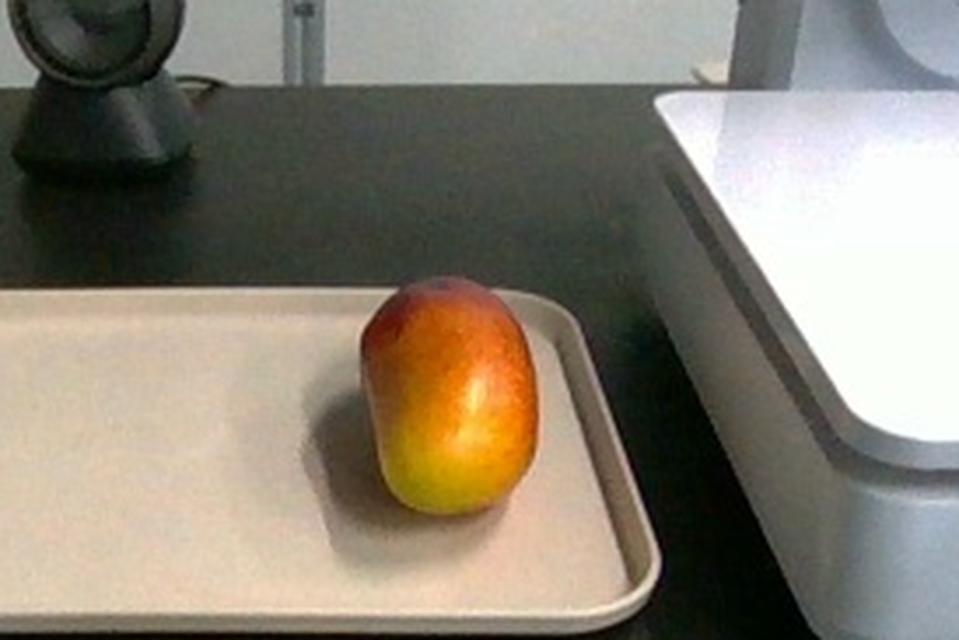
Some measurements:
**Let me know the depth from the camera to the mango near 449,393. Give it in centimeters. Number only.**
46.7

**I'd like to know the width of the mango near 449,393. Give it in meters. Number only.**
0.058

